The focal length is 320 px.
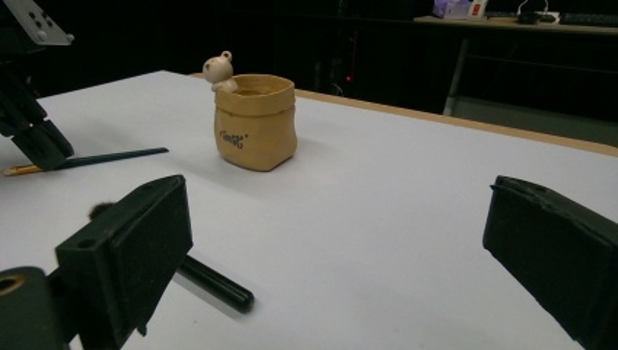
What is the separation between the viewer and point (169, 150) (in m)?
0.353

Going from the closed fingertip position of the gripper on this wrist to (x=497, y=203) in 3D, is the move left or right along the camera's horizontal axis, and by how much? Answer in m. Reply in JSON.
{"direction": "right", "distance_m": 0.043}

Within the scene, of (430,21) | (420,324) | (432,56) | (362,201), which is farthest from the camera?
(432,56)

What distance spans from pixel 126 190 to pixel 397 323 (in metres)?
0.251

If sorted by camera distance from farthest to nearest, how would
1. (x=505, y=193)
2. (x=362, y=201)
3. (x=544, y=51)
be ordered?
(x=544, y=51), (x=362, y=201), (x=505, y=193)

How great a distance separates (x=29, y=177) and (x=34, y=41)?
0.424ft

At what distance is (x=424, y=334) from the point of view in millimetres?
164

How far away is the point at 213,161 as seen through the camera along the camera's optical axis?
1.092 feet

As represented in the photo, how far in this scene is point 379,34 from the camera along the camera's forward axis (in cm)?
179.0

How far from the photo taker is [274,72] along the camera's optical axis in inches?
60.53

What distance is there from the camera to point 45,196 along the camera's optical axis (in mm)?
276

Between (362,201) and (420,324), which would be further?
(362,201)

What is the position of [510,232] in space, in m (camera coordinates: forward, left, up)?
(0.082, -0.053, -0.015)

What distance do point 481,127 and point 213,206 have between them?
1.242 ft

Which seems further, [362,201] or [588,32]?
[588,32]

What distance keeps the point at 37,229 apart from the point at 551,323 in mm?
346

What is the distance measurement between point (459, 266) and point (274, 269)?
0.394 ft

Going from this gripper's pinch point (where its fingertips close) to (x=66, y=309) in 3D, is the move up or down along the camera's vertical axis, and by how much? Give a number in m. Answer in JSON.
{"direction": "down", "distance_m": 0.017}

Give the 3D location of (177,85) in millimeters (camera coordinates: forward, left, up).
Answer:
(583, 242, 165)

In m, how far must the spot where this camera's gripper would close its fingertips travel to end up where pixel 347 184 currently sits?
0.182

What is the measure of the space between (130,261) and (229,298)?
0.406ft

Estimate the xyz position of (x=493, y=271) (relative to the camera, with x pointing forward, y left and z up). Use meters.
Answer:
(0.200, -0.117, -0.062)

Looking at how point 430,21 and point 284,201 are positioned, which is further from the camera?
point 430,21

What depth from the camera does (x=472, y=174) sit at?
307mm

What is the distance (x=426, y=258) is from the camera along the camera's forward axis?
0.692 ft

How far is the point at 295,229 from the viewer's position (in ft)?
0.779

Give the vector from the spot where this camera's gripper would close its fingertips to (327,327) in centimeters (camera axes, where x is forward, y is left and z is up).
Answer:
(5.6, -0.1, -7.5)
